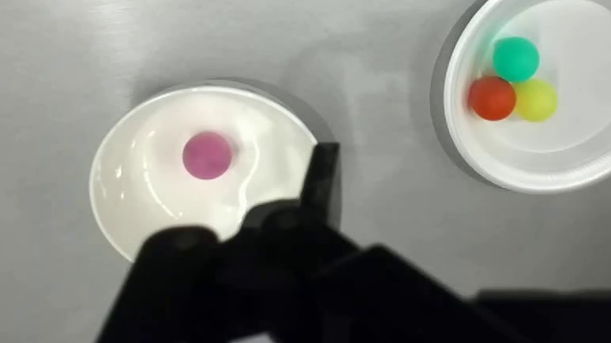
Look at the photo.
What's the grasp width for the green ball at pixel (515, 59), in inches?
Around 1.6in
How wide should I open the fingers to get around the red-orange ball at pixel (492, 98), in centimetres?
Around 4.2cm
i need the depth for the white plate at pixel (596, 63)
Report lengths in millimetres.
Around 536mm
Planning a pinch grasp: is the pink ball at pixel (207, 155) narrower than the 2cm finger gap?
No
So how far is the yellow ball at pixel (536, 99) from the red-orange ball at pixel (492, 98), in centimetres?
Around 4.5cm
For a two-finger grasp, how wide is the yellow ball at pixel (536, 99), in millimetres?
Around 34mm
